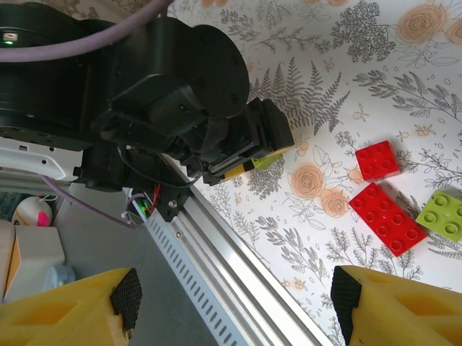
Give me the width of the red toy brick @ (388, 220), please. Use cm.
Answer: My estimate is 3.0 centimeters.
